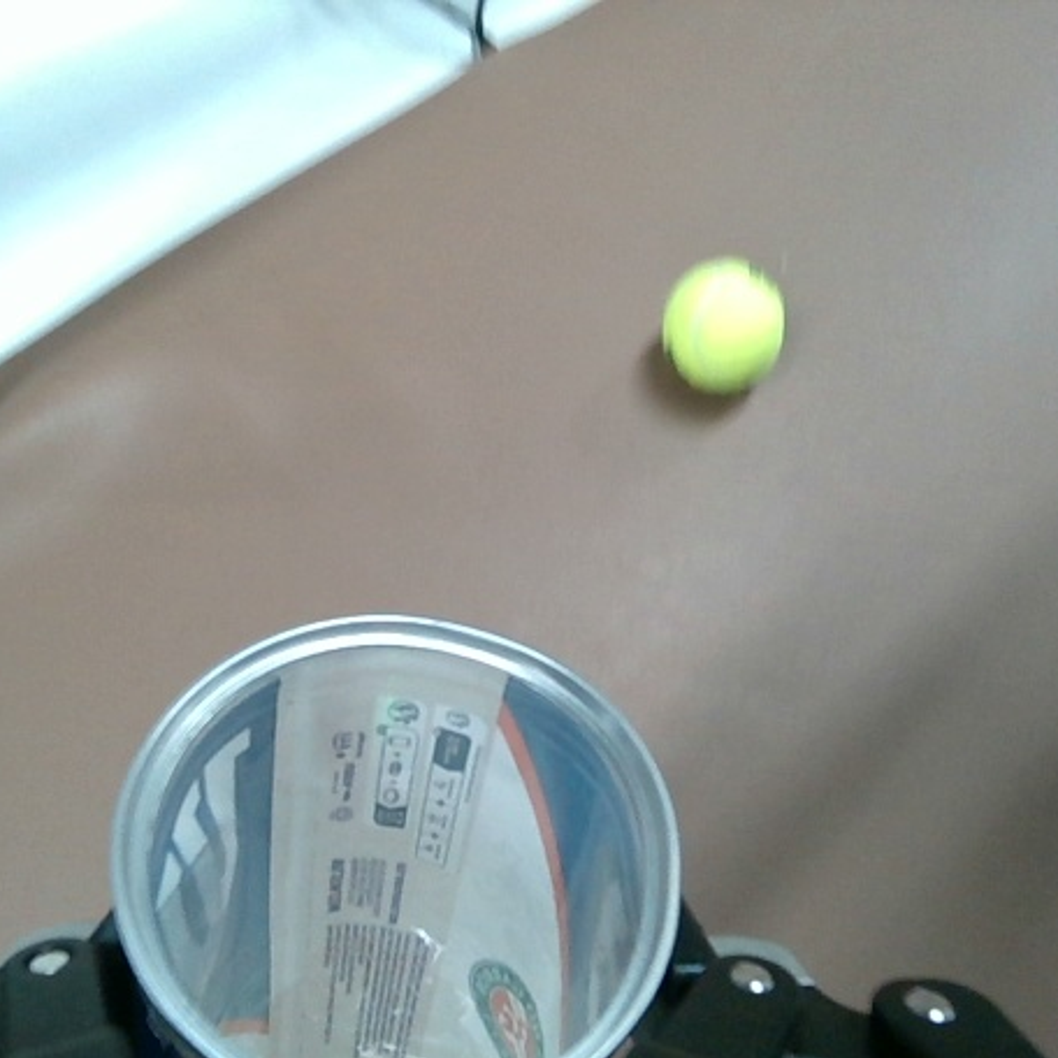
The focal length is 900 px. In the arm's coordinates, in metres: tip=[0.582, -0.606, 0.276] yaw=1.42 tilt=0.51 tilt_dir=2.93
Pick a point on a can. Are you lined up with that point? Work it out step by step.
Can: pixel (397, 836)
Going straight down, the gripper lands at: (414, 910)
Offset right in the picture ≈ -0.003 m
Offset up in the picture ≈ 0.013 m
Picture right, in the arm's axes = (cos(yaw), sin(yaw)) = (cos(1.42), sin(1.42)) = (0.150, 0.989)
Picture up, in the arm's axes = (-sin(yaw), cos(yaw)) = (-0.989, 0.150)
Move = offset right × picture right + offset up × picture up = -0.003 × (0.150, 0.989) + 0.013 × (-0.989, 0.150) = (-0.013, -0.001) m
Target = tip + move = (0.582, -0.606) + (-0.013, -0.001) = (0.569, -0.607) m
Distance to move = √((-0.013)² + (-0.001)²) = 0.013 m
Lined up (within 0.02 m)? 0.013 < 0.02, so yes
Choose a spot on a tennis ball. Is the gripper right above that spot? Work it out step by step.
Tennis ball: pixel (722, 319)
Going straight down, the gripper lands at: (414, 910)
Offset right in the picture ≈ 0.160 m
Offset up in the picture ≈ 0.313 m
Picture right, in the arm's axes = (cos(yaw), sin(yaw)) = (cos(1.42), sin(1.42)) = (0.150, 0.989)
Picture up, in the arm's axes = (-sin(yaw), cos(yaw)) = (-0.989, 0.150)
Move = offset right × picture right + offset up × picture up = 0.160 × (0.150, 0.989) + 0.313 × (-0.989, 0.150) = (-0.286, 0.205) m
Target = tip + move = (0.582, -0.606) + (-0.286, 0.205) = (0.296, -0.401) m
Distance to move = √((-0.286)² + 0.205²) = 0.352 m
Lined up (within 0.02 m)? 0.352 ≥ 0.02, so no
